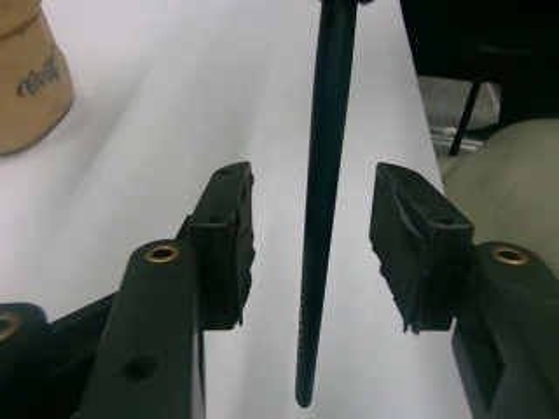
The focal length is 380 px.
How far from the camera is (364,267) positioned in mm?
186

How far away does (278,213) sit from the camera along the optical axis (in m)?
0.205

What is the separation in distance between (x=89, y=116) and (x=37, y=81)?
0.040 m

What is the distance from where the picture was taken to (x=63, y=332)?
68mm

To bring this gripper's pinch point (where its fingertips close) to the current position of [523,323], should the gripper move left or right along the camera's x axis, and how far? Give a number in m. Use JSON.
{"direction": "right", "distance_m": 0.025}

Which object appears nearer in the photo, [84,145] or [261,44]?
[84,145]

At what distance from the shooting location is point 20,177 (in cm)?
20.9

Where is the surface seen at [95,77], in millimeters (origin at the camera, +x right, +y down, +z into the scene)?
(-133, -95, 274)

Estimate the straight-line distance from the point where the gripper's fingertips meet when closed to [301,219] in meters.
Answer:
0.092

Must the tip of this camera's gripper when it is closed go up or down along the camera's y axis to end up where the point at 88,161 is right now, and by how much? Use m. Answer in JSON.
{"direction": "up", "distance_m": 0.030}

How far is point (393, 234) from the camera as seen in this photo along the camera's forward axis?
0.094 meters

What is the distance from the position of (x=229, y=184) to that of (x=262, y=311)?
0.088 m

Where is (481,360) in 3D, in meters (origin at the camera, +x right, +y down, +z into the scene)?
(0.037, 0.028, 0.069)

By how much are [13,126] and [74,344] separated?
190 mm

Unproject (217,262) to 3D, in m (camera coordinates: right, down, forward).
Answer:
(-0.013, 0.011, 0.079)

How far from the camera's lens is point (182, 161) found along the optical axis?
22.5cm

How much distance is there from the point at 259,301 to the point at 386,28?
11.91 inches

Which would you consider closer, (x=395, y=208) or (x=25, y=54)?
(x=395, y=208)

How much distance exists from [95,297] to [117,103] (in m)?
0.144

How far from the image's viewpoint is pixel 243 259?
3.48 inches

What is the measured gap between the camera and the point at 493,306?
0.064m

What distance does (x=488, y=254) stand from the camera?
0.074 m

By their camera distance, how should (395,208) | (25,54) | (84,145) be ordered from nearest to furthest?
(395,208), (25,54), (84,145)

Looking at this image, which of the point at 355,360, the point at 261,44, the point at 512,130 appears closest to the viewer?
the point at 355,360

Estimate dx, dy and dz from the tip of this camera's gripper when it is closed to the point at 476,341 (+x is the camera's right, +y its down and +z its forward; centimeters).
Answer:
(2.6, 2.3, -4.0)

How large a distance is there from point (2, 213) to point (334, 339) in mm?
175

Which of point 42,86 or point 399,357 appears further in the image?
point 42,86
